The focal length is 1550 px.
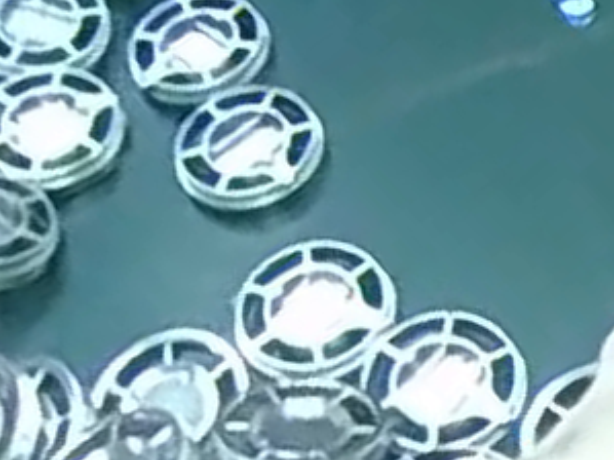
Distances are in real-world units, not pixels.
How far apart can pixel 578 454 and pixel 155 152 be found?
225mm

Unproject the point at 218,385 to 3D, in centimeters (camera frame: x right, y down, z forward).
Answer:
(-2.1, 3.7, 37.8)

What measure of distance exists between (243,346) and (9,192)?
8.4cm

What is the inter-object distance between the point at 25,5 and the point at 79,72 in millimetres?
32

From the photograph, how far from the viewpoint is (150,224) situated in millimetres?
422

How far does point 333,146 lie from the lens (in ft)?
1.390

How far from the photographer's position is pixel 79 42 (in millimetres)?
467

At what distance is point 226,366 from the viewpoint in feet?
1.249

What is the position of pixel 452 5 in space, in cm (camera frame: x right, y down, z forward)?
(4.2, -6.6, 45.2)

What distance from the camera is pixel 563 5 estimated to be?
44.3 cm

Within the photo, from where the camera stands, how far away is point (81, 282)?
415mm

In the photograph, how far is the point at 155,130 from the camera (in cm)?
44.5

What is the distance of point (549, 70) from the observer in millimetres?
435

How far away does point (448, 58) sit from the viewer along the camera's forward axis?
1.445 ft

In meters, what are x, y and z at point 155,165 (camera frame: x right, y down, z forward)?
(-0.041, -0.018, 0.437)
